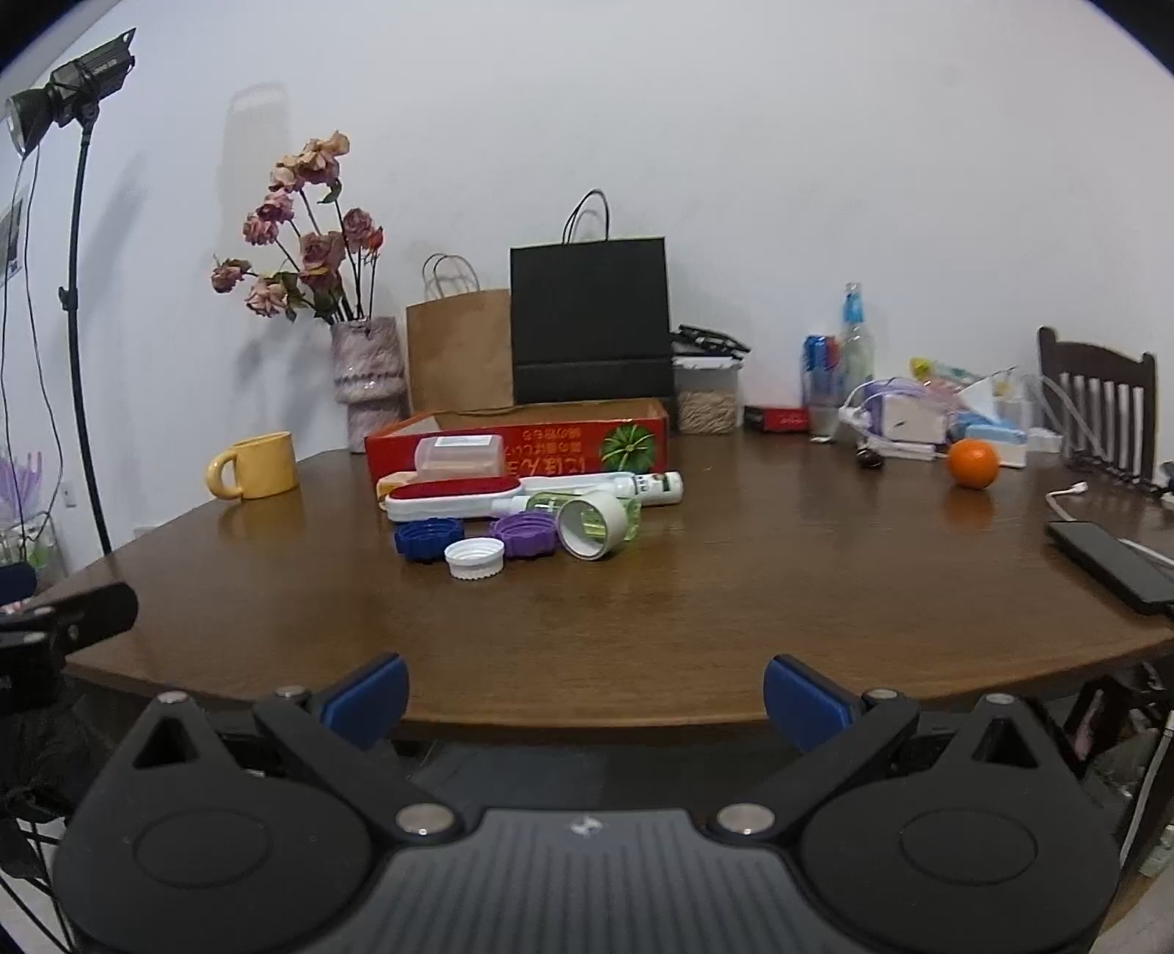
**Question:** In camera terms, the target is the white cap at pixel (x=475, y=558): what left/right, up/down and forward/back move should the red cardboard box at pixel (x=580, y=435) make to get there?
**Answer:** Left by 6.8 centimetres, down by 11.4 centimetres and back by 19.0 centimetres.

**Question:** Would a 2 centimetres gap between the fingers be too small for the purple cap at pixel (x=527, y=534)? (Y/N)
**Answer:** Y.

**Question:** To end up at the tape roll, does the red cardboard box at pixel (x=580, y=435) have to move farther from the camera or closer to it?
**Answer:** Closer.

